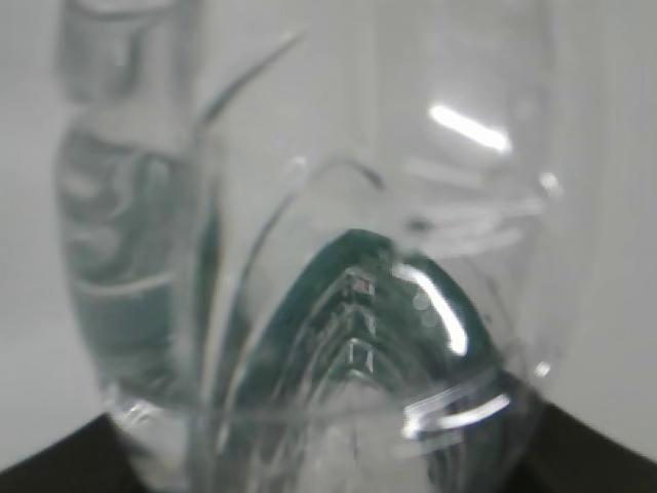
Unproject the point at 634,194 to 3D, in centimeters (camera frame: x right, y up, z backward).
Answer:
(19.2, 2.1, -32.1)

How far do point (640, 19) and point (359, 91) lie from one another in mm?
178

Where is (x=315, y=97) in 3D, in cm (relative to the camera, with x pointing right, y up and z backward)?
(-1.0, 8.7, -33.5)

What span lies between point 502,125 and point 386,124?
79 mm

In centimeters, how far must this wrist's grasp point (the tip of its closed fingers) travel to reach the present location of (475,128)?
26.1

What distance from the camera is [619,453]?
67mm

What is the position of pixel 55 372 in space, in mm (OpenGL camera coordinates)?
(-201, -105, -372)

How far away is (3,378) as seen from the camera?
32.3 cm

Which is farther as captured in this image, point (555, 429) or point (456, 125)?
point (456, 125)

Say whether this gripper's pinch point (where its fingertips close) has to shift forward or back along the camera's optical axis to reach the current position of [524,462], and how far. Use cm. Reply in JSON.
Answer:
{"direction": "back", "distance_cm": 5.6}

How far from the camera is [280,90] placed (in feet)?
1.098

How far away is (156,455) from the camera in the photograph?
2.77 inches

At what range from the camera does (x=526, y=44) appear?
0.342m

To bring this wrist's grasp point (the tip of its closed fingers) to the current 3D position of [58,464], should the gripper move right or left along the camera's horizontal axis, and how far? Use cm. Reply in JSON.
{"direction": "left", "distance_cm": 3.3}

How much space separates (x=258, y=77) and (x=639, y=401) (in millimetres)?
326

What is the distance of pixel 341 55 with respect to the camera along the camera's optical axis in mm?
335

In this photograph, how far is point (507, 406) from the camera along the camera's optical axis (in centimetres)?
8.1

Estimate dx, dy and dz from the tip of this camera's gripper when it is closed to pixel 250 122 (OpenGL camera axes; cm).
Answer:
(-5.1, 9.5, -20.9)

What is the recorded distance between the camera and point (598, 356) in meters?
0.330

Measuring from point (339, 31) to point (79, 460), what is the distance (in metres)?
0.314

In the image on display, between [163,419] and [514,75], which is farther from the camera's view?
[514,75]

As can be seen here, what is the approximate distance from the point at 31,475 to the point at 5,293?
301 mm

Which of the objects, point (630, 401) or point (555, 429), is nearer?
point (555, 429)

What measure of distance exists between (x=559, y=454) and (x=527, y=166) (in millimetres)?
307

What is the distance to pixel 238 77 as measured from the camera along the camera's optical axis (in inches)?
13.20
